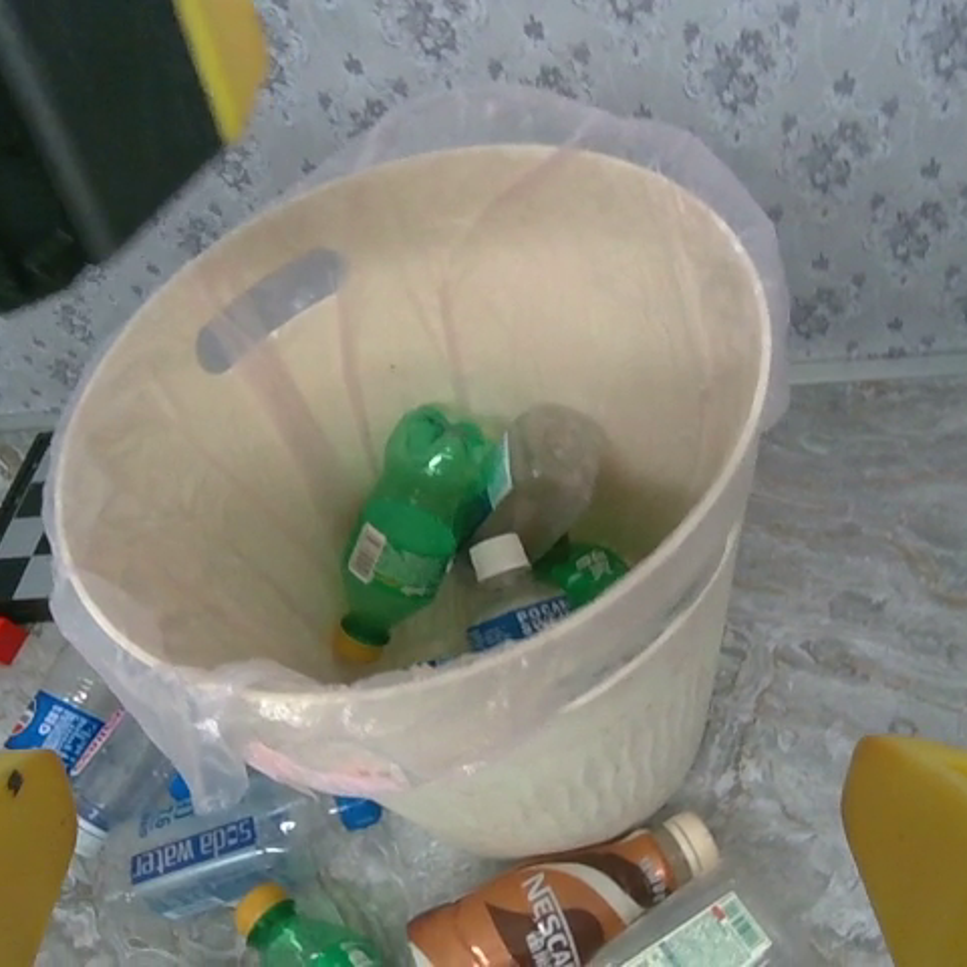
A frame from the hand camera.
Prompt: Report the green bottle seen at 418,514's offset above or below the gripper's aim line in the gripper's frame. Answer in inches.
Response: down by 5.2

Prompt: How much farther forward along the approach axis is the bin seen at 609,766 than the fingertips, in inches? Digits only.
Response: 6.7

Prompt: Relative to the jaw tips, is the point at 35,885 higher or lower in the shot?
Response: lower

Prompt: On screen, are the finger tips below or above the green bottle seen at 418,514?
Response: below

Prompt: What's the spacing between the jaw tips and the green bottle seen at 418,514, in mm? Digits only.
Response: 353

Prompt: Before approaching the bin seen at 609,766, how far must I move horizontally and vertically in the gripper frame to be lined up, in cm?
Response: right by 6.4 / down by 16.7

